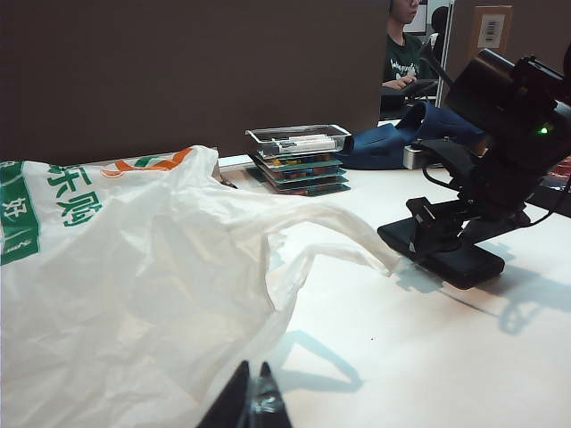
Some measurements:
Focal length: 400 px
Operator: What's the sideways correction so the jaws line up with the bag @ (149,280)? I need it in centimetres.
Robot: left: 8.3
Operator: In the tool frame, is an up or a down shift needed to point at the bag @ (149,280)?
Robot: down
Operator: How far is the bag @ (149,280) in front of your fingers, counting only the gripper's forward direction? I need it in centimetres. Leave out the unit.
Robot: 13.9
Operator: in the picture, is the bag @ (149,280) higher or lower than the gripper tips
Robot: higher
